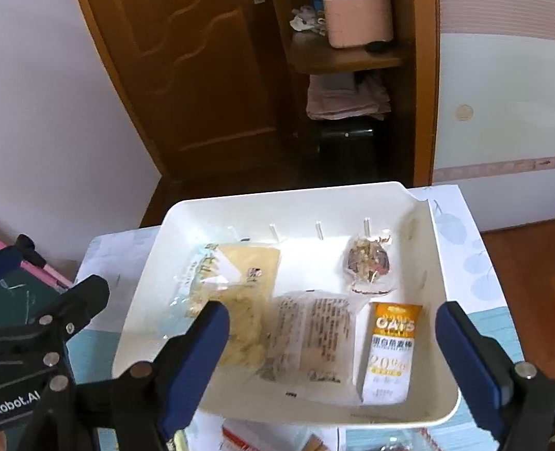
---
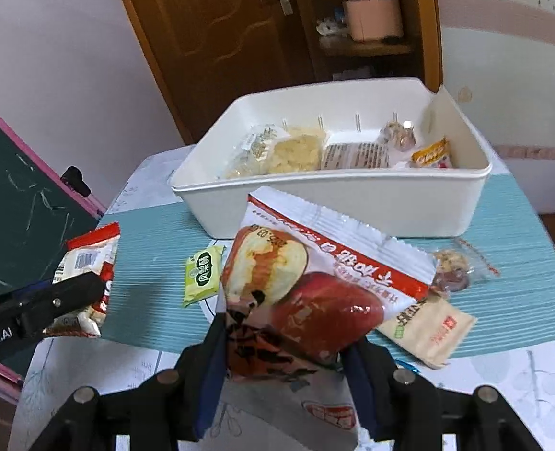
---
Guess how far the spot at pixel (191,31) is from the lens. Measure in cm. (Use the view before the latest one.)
~114.3 cm
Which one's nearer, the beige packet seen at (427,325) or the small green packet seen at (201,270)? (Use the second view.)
The beige packet
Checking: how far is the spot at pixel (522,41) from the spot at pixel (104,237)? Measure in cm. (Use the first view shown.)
~103.1 cm
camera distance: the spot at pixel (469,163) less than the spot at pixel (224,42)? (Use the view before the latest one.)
Yes
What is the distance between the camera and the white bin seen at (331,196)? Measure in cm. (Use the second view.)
~25.4 cm
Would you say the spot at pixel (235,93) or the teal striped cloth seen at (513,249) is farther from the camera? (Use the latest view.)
The spot at pixel (235,93)
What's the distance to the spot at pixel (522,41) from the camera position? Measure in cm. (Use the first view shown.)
~49.4 cm
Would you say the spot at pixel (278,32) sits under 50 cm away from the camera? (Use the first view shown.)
No
